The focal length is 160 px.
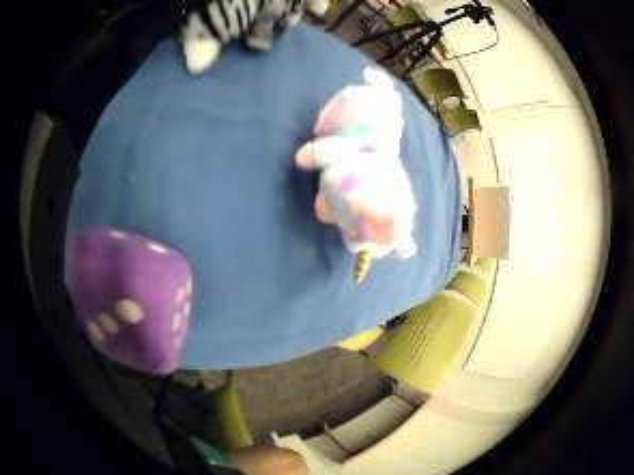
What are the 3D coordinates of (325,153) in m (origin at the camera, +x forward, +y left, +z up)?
(0.113, -0.007, 0.063)

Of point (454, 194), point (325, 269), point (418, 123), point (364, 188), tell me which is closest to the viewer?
point (364, 188)

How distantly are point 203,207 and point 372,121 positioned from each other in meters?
0.154

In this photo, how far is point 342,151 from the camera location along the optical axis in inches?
4.35

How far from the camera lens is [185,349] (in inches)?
4.23

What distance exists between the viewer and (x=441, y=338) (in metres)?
0.550

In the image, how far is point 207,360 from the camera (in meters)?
0.118

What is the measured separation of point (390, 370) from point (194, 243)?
3.008 ft

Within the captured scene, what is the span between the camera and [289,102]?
0.449 feet

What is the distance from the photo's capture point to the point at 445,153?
0.339 metres

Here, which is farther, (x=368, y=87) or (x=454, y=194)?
(x=454, y=194)

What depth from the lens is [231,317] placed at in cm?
12.8

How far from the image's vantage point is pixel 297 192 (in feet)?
0.496

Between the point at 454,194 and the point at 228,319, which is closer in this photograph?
the point at 228,319

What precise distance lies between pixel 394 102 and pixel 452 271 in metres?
0.488

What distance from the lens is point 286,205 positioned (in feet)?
0.482

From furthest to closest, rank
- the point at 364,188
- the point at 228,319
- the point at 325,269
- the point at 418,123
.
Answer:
the point at 418,123
the point at 325,269
the point at 228,319
the point at 364,188

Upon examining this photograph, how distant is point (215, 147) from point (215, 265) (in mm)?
102

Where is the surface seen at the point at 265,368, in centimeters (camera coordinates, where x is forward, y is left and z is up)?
(97.9, 38.0, -99.7)

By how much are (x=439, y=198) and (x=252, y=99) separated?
39.4cm

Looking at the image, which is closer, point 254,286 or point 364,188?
point 364,188

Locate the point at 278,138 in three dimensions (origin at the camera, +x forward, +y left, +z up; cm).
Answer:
(13.7, 3.7, 9.5)

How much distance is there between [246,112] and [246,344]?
22.8 centimetres
